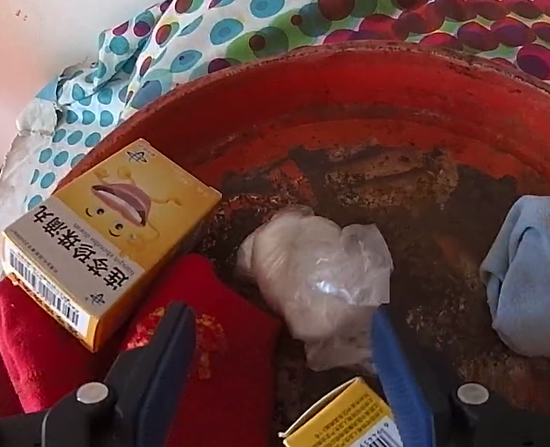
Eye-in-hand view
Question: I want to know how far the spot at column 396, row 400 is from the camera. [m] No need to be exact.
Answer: 0.09

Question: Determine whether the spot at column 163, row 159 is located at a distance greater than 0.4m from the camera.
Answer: No

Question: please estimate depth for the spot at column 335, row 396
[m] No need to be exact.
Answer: 0.11

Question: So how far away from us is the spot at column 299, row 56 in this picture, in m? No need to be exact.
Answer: 0.20

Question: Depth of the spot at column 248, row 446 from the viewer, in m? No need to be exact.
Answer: 0.13

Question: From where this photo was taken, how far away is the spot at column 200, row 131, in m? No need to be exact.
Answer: 0.22

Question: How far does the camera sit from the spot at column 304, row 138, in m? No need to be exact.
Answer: 0.22

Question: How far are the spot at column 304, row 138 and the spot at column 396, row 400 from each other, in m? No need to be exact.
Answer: 0.16

